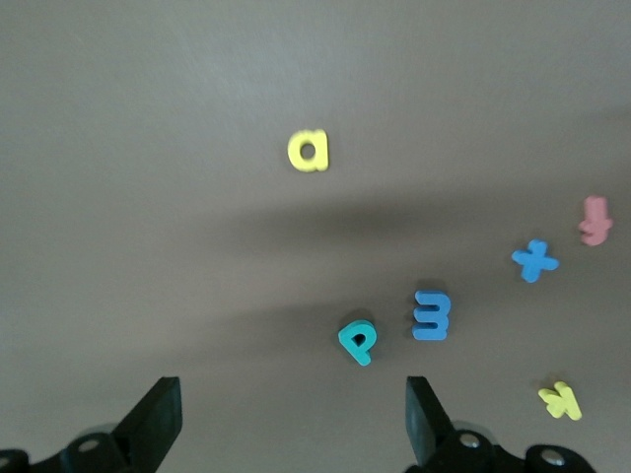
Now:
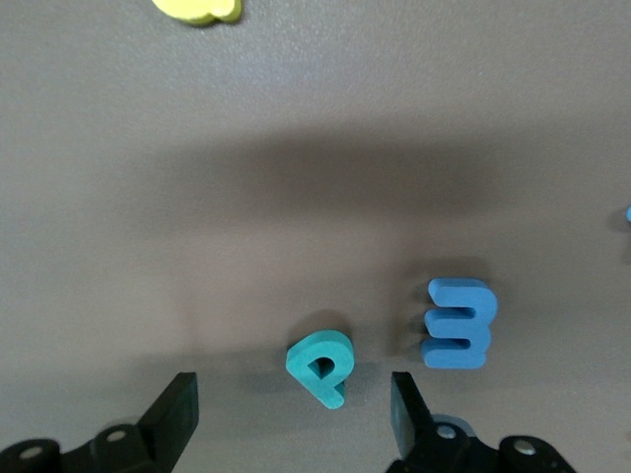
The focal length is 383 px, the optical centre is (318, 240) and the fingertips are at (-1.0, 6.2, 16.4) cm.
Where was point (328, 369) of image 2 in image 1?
[362, 340]
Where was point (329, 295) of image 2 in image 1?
[363, 299]
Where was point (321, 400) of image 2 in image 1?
[358, 360]
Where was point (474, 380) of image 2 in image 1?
[441, 347]
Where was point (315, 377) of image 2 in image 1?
[354, 346]
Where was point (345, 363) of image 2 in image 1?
[371, 337]
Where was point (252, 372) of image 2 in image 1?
[319, 344]
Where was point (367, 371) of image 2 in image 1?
[383, 342]
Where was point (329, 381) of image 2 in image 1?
[362, 348]
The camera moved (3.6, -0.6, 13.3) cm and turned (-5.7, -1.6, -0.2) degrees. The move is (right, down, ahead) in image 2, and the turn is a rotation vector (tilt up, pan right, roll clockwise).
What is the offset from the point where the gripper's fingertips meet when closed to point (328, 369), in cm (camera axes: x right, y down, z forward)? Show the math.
Same point in image 1: (362, 340)
Lens distortion: small
Without the rotation = (362, 340) rotated by (5.7, 1.6, 0.2) degrees = (372, 301)
Shift in y = 301 - 369 = -68 px
Pixels from centre = 301 - 240 = 61 px
Depth = (focal length * move down - pixels from centre * move ahead) / shift = (383 * (-0.6) - 61 * 13.3) / (-68) = (-229.8 - 811.3) / (-68) = -1041.1 / (-68) = 15.3 cm
Right of the camera = (x - centre x) * depth / focal length = (328 - 318) * 15.3 / 383 = 0.4 cm
Down from the camera = (y - centre y) * depth / focal length = (369 - 240) * 15.3 / 383 = 5.2 cm
Offset = (right, down, depth) - fingertips = (0.4, 5.2, 15.3) - (-1.0, 6.2, 16.4) = (1.4, -1.0, -1.1) cm
Would the fingertips close on that exact spot? maybe
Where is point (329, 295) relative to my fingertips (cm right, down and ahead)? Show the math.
Same point in image 1: (363, 299)
Lens distortion: small
Without the rotation = (363, 299) rotated by (5.7, 1.6, 0.2) degrees = (373, 261)
Shift in x = 373 - 329 = 44 px
Pixels from centre = 373 - 318 = 55 px
Depth = (focal length * move right - pixels from centre * move ahead) / shift = (383 * 3.6 - 55 * 13.3) / 44 = (1378.8 - 731.5) / 44 = 647.3 / 44 = 14.7 cm
Right of the camera = (x - centre x) * depth / focal length = (329 - 318) * 14.7 / 383 = 0.4 cm
Down from the camera = (y - centre y) * depth / focal length = (295 - 240) * 14.7 / 383 = 2.1 cm
Offset = (right, down, depth) - fingertips = (0.4, 2.1, 14.7) - (-1.0, 6.2, 16.4) = (1.4, -4.1, -1.7) cm
Would the fingertips close on that exact spot? no
